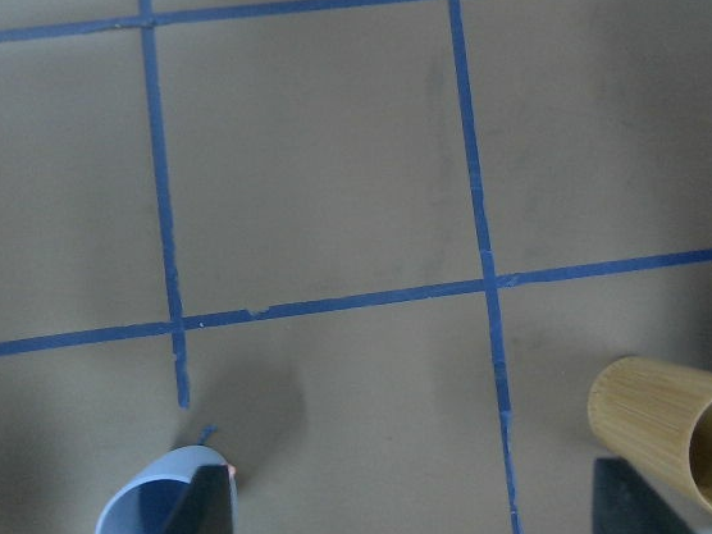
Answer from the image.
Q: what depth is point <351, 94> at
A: 18.4 in
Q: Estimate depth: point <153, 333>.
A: 18.0 in
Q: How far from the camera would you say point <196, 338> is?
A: 18.1 in
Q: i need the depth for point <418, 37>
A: 18.5 in
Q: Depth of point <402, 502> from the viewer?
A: 18.3 in
